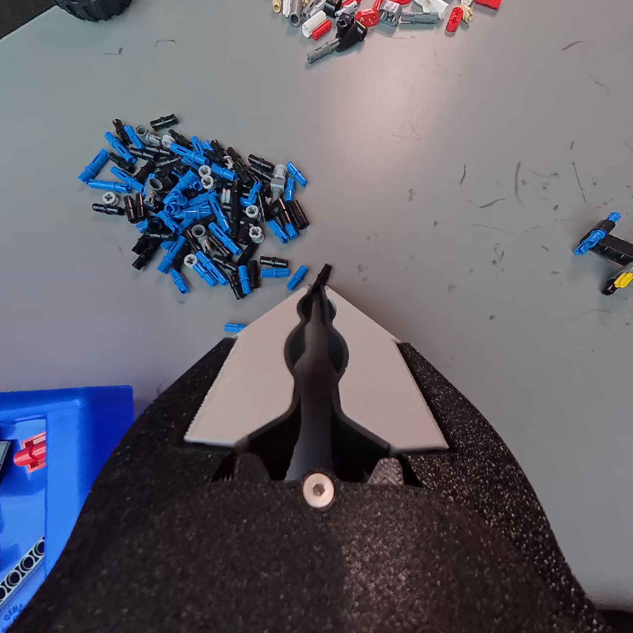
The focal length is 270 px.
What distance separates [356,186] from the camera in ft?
0.544

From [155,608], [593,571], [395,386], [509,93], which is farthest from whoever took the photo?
[509,93]

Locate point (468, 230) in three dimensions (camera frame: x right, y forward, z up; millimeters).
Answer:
(92, 161, 52)

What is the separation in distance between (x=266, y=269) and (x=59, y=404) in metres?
0.105

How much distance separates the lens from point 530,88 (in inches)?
6.91

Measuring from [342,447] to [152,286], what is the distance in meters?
0.141

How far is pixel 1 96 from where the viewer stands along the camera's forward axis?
17.5cm

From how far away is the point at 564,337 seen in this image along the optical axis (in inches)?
5.91

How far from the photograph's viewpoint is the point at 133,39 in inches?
7.19

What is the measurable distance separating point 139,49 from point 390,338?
0.253 m

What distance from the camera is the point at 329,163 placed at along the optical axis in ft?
0.552

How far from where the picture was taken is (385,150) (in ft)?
0.556

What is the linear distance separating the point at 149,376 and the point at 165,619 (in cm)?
13.1

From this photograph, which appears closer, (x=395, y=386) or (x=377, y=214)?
(x=395, y=386)

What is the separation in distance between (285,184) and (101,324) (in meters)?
0.134

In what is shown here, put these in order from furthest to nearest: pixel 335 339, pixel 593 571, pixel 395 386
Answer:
1. pixel 593 571
2. pixel 335 339
3. pixel 395 386

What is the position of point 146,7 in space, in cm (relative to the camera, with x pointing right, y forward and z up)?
(-11.8, 18.7, 21.5)

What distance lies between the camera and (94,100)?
17.5 cm

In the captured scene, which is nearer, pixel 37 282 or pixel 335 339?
pixel 335 339

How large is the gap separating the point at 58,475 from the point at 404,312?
0.162 m

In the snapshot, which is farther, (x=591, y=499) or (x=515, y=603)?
(x=591, y=499)

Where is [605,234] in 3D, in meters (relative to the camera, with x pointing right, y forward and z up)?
(0.156, 0.145, 0.045)

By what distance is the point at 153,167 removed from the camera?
0.539 feet
